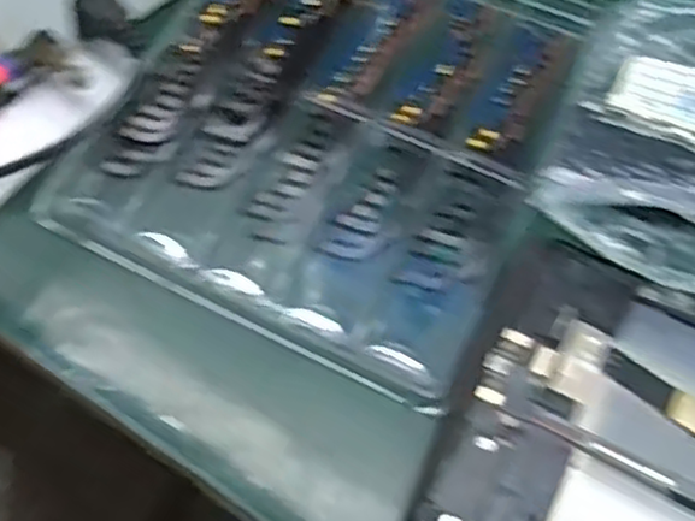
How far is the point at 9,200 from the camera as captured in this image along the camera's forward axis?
0.40 meters

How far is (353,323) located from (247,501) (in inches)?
3.69

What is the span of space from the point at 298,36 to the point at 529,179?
15.3 cm

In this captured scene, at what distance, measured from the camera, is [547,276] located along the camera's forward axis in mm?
394

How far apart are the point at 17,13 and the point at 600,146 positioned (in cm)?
31.5

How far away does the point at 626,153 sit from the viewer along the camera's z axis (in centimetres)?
46.5

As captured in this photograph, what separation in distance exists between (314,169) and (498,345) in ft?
0.43

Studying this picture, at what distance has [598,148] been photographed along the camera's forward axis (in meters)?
0.46

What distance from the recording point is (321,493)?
14.41 inches

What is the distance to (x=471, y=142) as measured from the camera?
457 mm

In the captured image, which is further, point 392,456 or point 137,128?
point 137,128

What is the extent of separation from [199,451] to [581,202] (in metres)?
0.23

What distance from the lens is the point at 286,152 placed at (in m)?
0.44

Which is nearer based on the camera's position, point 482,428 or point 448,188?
point 482,428

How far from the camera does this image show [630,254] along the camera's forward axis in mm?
428

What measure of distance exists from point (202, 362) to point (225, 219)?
0.253ft

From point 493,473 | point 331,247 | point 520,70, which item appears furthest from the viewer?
point 520,70

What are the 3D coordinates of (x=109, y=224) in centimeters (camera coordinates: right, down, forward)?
(-11.8, -1.8, 40.0)

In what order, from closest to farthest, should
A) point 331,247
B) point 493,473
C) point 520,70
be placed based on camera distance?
point 493,473
point 331,247
point 520,70

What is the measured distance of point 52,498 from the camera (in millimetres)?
734

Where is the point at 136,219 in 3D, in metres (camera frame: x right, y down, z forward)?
(-0.105, -0.020, 0.404)

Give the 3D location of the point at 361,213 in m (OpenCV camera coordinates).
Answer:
(0.007, -0.024, 0.427)

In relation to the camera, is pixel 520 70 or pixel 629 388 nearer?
pixel 629 388
